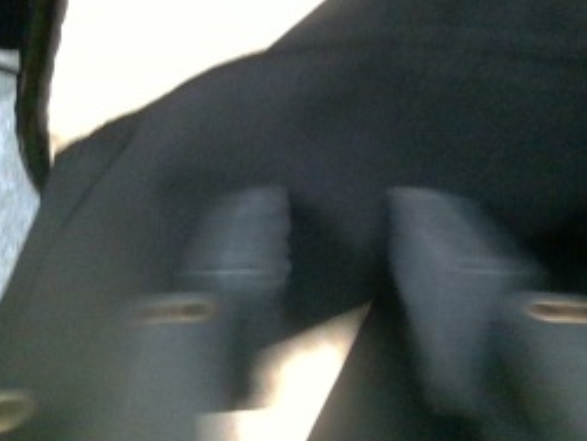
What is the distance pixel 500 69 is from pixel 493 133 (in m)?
0.02

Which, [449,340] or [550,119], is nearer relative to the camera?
[449,340]

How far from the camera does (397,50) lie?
158 millimetres

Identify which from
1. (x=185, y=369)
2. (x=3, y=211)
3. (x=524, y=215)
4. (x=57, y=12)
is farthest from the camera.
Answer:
(x=3, y=211)

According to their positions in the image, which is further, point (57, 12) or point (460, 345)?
point (57, 12)

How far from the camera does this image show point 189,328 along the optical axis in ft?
0.23

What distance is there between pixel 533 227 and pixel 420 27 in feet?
0.24

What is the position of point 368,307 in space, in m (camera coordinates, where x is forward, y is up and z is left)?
(0.136, -0.023, -0.020)

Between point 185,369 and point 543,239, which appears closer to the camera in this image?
point 185,369

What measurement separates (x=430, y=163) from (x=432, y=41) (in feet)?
0.14

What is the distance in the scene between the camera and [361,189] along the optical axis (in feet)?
0.49

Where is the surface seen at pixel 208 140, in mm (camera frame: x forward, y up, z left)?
(160, 25, 27)

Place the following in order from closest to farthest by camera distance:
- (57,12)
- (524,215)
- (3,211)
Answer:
1. (524,215)
2. (57,12)
3. (3,211)

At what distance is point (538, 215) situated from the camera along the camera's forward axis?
0.444ft

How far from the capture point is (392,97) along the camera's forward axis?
0.509 feet

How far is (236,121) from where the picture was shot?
161 mm

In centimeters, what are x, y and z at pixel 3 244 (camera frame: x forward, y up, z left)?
(108.3, -4.9, 61.4)

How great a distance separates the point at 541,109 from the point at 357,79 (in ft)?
0.18

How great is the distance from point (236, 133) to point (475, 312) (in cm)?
9.9

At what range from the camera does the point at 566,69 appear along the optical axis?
14.1 centimetres

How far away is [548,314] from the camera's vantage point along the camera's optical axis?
0.244 feet

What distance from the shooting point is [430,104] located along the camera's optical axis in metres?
0.15

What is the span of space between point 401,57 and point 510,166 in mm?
47
